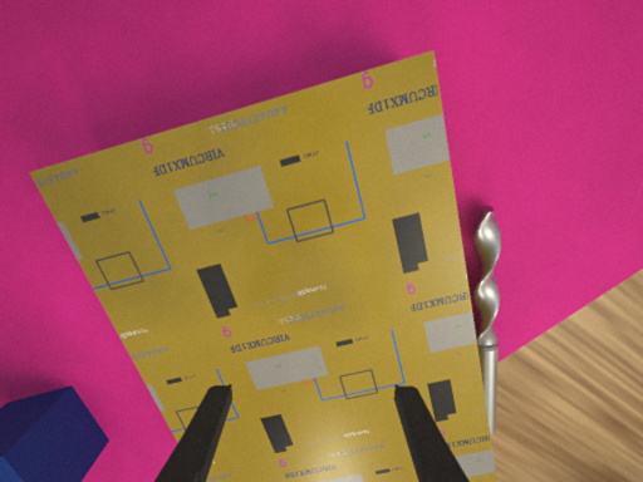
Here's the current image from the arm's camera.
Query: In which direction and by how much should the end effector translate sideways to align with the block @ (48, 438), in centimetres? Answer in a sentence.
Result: The lateral shift required before the jaws line up with the block @ (48, 438) is 13cm to the left.
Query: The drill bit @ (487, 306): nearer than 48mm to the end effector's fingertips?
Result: nope
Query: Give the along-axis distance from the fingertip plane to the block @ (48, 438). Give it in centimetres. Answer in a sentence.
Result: Ignoring sideways offset, the block @ (48, 438) is ahead of the fingertips along the approach axis by 4cm.
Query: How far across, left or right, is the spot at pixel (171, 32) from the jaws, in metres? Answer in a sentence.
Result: The lateral move that lines the hand up with the spot at pixel (171, 32) is 0.05m to the left.
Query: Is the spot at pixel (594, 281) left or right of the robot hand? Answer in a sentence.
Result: The spot at pixel (594, 281) is positioned to the gripper's right.
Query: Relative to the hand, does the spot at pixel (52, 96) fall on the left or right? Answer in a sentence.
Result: For alignment with the spot at pixel (52, 96), the direction of travel is left.
